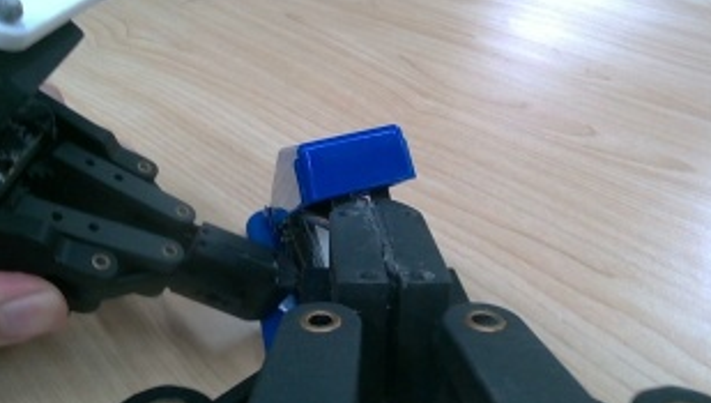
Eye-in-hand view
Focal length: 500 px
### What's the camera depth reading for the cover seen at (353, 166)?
Approx. 12 centimeters

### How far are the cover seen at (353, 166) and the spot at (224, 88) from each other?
Approx. 24 centimeters

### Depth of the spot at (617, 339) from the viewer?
Approx. 19 centimeters

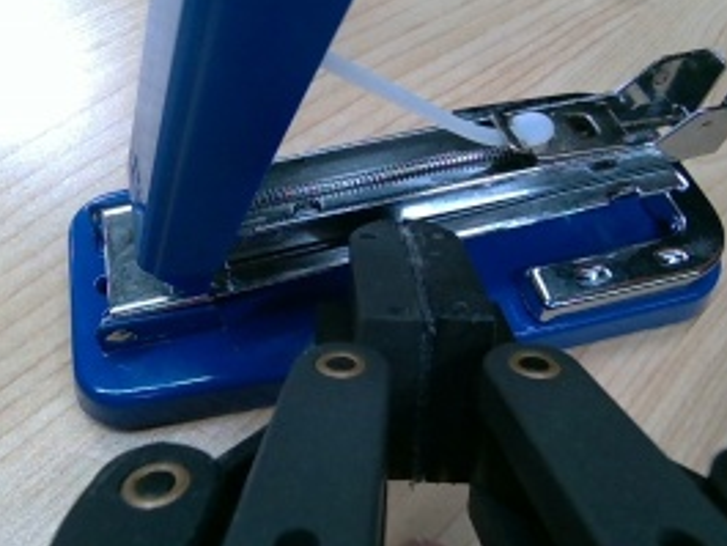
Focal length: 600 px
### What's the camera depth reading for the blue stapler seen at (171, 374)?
Approx. 10 centimeters

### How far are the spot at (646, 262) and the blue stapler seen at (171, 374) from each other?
Approx. 9 centimeters

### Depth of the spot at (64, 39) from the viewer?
Approx. 17 centimeters

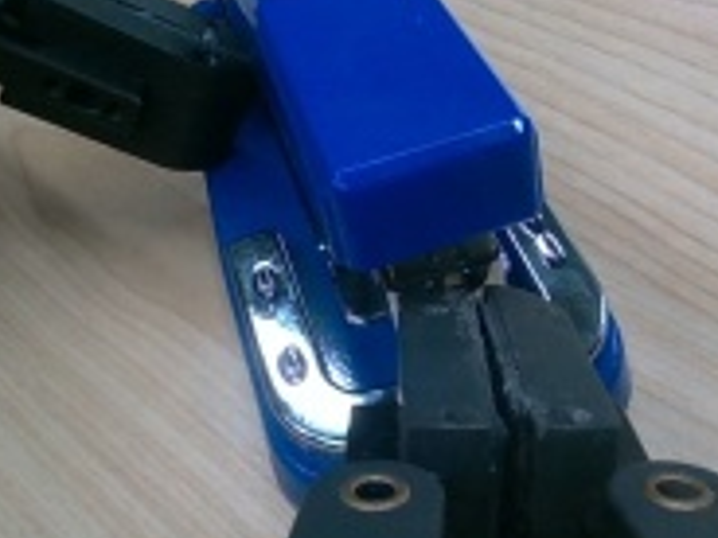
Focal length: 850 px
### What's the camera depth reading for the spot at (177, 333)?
Approx. 15 centimeters

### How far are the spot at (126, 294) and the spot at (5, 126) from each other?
Approx. 6 centimeters

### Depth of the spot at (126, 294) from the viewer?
Approx. 16 centimeters

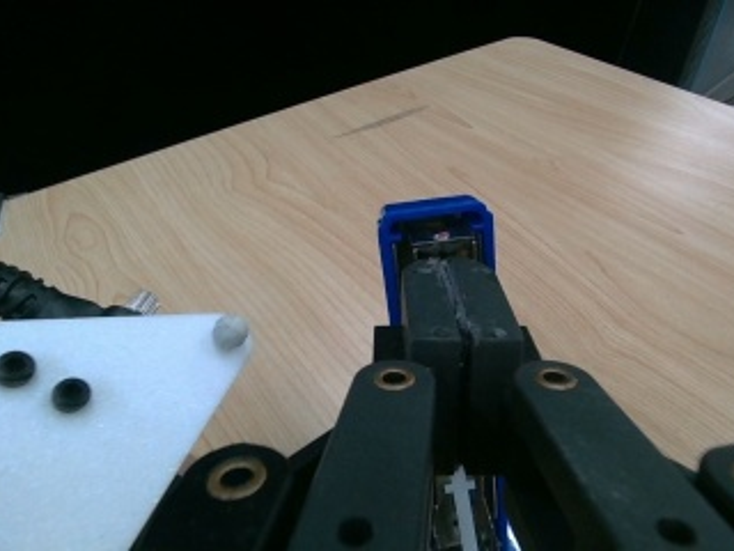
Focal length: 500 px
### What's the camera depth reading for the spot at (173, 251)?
Approx. 30 centimeters

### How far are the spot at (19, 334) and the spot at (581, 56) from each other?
Approx. 54 centimeters

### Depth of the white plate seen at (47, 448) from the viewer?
Approx. 6 centimeters

